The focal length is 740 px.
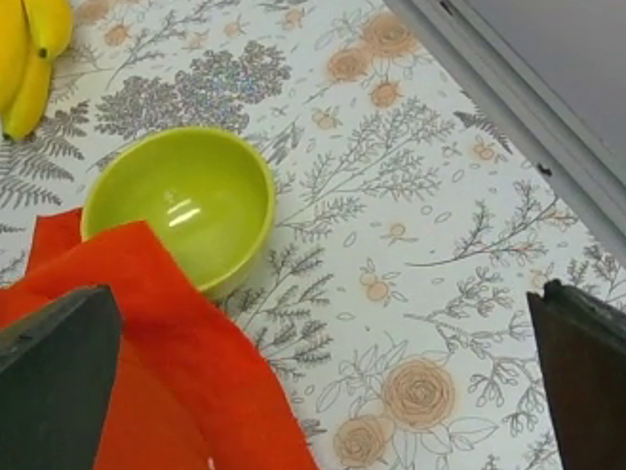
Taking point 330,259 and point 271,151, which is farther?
point 271,151

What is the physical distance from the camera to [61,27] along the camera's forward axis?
0.526 metres

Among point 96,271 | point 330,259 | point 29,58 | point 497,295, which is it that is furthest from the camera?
point 29,58

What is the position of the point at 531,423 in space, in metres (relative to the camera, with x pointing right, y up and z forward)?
(0.113, -0.097, 0.383)

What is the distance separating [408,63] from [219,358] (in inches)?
9.96

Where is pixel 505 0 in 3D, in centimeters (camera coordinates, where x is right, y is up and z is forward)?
(14.0, 17.0, 53.0)

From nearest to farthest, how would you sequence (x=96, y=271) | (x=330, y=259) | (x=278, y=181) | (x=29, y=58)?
1. (x=96, y=271)
2. (x=330, y=259)
3. (x=278, y=181)
4. (x=29, y=58)

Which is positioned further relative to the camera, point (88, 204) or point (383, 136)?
point (383, 136)

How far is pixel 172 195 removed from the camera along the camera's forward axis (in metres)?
0.451

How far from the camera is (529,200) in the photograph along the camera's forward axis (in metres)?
0.445

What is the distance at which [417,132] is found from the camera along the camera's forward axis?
483 millimetres

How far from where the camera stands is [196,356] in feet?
1.228

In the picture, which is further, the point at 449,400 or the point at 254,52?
the point at 254,52

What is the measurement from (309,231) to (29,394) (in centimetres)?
35.2

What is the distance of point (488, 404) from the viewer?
39.0 cm

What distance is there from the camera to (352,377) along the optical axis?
410mm

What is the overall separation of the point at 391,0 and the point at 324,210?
19.8 cm

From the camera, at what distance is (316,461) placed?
1.281 ft

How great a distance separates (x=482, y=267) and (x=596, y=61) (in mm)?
157

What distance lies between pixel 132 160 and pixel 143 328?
0.367 feet

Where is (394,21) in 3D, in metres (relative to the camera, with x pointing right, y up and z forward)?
(0.060, 0.155, 0.534)

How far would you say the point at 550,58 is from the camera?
512 millimetres

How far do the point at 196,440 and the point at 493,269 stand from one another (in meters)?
0.193
